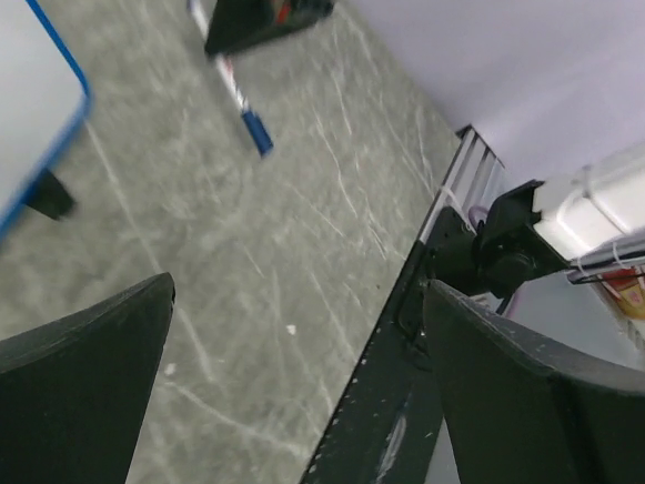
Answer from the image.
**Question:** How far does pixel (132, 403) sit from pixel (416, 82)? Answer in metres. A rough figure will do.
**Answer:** 0.61 m.

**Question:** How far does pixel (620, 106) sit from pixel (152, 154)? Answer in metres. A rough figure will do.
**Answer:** 0.59 m.

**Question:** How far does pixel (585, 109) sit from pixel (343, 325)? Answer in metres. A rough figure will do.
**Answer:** 0.47 m.

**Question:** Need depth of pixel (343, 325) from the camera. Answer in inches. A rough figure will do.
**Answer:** 16 in.

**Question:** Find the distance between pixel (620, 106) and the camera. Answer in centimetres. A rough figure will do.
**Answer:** 57 cm.

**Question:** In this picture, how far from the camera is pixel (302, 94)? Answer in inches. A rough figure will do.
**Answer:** 18 in.

